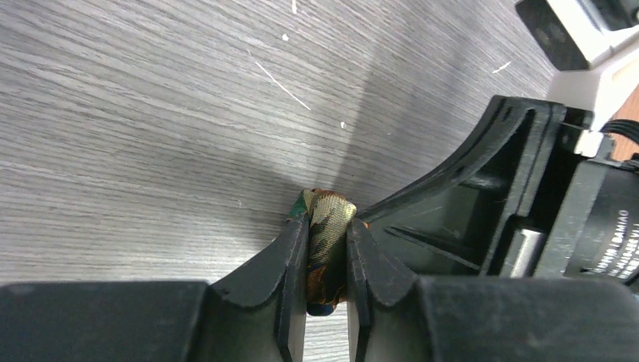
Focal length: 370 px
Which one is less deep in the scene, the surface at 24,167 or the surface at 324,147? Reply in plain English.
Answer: The surface at 24,167 is closest.
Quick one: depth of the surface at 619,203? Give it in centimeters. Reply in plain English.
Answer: The surface at 619,203 sits about 14.6 cm away.
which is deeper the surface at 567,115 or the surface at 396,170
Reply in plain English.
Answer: The surface at 396,170 is more distant.
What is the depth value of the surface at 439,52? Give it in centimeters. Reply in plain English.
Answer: That's 23.6 cm.
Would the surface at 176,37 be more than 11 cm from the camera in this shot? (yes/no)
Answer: Yes
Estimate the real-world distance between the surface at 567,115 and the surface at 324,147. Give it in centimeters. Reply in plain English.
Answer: I'd say 11.4 cm.
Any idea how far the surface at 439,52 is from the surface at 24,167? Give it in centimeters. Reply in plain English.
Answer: Straight line: 22.5 cm.
